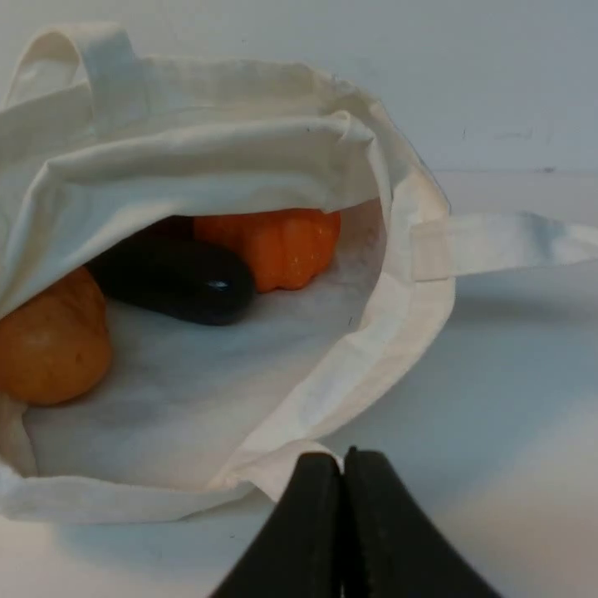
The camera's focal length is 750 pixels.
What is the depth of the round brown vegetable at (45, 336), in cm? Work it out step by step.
Physical size ≈ 4.8 cm
Edge pixels: (24, 304), (83, 393)
Apparent size = √((83 - 24)² + (393 - 304)²) = 107 px
Depth = focal length × physical size / apparent size = 750 × 4.8 / 107 = 33.6 cm
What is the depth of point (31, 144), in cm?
30.6
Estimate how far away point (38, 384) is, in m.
0.326
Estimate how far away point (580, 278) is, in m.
0.457
